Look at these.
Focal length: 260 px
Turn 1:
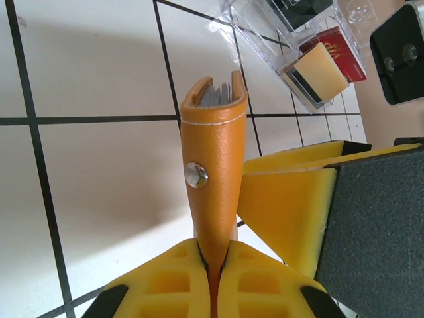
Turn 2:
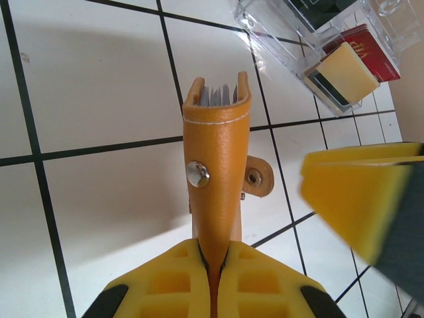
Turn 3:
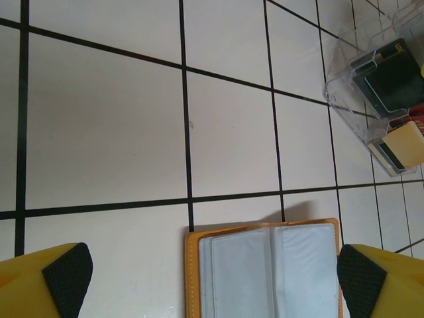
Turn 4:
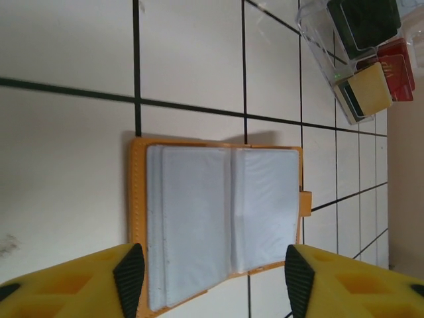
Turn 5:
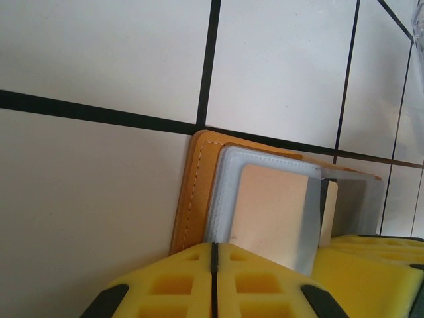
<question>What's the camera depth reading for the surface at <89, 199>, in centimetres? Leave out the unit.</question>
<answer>7.1</answer>
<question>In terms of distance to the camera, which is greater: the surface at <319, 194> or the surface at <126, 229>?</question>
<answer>surface at <319, 194></answer>
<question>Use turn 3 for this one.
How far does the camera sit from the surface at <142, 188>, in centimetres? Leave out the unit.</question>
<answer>16.9</answer>
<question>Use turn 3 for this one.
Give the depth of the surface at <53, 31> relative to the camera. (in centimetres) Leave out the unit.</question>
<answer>14.9</answer>
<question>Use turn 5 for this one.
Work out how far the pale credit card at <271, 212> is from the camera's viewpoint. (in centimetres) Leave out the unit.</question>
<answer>10.5</answer>
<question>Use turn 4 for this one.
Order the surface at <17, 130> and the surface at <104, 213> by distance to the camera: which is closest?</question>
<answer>surface at <17, 130></answer>
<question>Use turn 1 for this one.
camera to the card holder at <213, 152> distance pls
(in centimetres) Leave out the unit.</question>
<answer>5.9</answer>
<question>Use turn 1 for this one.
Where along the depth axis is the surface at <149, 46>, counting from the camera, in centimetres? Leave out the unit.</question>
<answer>20.0</answer>
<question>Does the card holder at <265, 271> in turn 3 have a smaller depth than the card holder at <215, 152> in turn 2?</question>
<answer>no</answer>
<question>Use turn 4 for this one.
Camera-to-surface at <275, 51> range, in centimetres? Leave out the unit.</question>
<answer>25.4</answer>
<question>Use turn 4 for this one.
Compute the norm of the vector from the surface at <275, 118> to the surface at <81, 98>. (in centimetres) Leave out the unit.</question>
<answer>17.6</answer>
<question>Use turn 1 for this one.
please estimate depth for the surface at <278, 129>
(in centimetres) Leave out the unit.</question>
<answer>31.0</answer>
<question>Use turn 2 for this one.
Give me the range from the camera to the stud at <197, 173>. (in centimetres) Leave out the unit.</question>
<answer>6.1</answer>
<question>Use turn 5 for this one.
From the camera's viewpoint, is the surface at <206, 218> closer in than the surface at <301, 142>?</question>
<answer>yes</answer>
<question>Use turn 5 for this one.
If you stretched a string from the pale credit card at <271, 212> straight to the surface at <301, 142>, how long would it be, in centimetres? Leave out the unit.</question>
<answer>4.3</answer>
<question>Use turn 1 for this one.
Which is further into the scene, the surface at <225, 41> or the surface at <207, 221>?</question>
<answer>surface at <225, 41></answer>
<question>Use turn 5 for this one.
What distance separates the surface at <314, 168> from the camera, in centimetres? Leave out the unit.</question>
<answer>12.3</answer>
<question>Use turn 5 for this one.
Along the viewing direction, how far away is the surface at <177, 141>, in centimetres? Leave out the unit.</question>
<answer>8.6</answer>
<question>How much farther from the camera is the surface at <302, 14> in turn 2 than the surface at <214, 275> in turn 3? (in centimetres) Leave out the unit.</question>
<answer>9.8</answer>
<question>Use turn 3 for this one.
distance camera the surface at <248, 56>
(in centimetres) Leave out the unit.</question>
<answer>24.2</answer>
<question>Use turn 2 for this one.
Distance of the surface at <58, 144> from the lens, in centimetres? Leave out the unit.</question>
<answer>14.6</answer>
